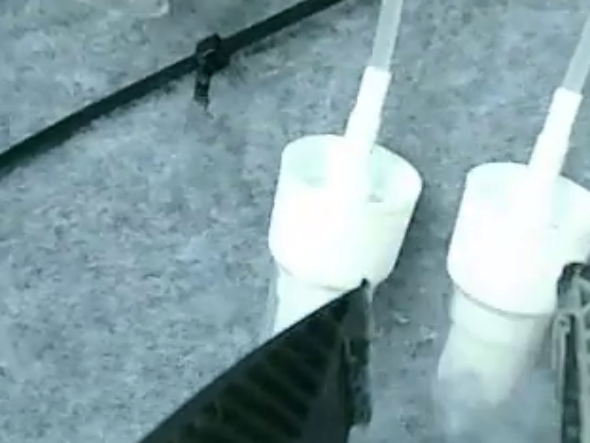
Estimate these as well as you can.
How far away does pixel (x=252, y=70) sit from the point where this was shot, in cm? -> 14.4 centimetres.
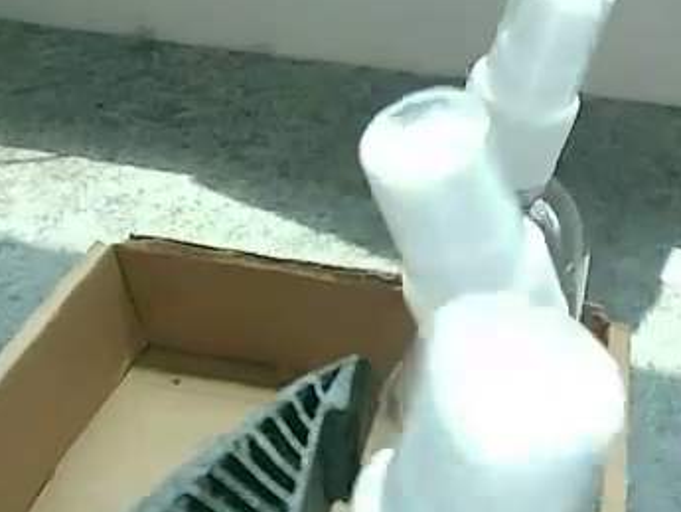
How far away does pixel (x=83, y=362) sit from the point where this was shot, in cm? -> 26.2 centimetres.
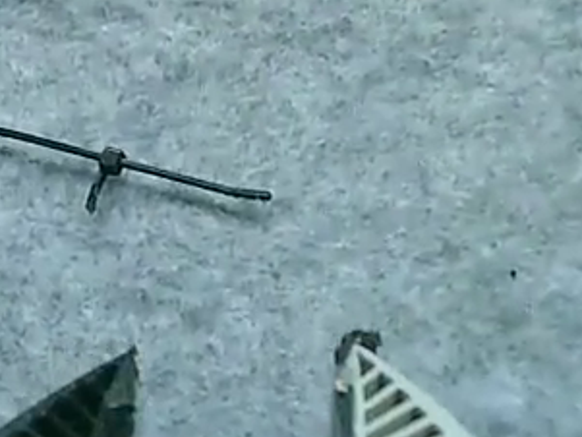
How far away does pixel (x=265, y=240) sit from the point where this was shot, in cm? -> 17.4 centimetres.
